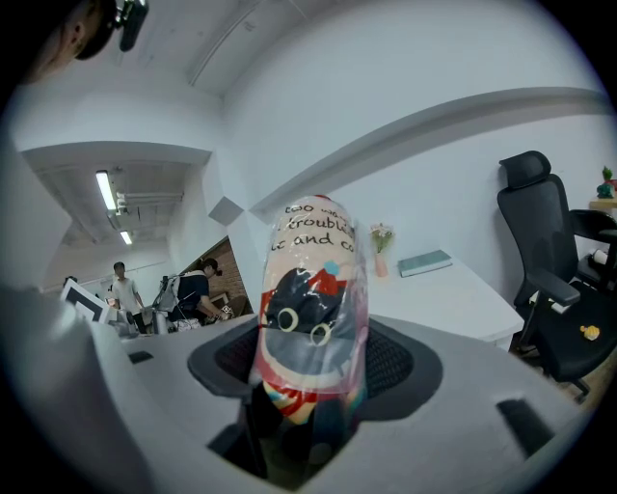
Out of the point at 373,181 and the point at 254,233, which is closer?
the point at 373,181

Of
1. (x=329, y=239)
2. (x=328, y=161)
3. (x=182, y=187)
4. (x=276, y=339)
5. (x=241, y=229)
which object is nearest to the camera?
(x=276, y=339)

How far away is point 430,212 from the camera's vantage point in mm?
637

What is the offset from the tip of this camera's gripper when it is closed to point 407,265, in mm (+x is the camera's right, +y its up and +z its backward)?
(510, -57, -549)

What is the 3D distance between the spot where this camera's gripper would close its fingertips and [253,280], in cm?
129.1

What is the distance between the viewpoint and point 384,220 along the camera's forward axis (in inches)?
30.80

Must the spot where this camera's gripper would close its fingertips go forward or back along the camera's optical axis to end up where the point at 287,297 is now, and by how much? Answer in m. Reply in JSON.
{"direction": "back", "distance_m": 0.035}

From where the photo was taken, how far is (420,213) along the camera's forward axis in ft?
2.19

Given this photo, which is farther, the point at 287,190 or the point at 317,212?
the point at 287,190

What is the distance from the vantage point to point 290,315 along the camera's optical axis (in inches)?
2.66

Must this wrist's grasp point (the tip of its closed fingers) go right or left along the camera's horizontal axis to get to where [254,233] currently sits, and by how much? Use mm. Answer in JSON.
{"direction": "left", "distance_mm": 452}

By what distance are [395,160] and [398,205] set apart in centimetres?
25.5

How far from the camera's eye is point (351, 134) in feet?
2.10

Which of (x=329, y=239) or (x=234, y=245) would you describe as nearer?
(x=329, y=239)

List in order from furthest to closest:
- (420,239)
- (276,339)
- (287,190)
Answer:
(287,190)
(420,239)
(276,339)

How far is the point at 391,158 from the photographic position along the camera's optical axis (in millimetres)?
688

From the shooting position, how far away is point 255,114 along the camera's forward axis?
951mm

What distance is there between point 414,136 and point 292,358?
1.03 metres

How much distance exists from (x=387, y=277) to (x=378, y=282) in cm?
6.1

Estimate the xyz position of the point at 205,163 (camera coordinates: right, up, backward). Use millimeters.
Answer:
(-1045, 819, -1176)

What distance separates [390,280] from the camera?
64.7cm

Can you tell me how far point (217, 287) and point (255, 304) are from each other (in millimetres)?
1476

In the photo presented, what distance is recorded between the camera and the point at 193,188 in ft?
6.59

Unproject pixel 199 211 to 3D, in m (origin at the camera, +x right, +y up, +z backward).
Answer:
(-1.733, 0.513, -1.942)

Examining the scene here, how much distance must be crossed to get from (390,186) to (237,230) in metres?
1.27

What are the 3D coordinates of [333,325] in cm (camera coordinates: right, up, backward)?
(1.2, -4.1, -6.7)

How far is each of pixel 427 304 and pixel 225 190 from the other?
1407 millimetres
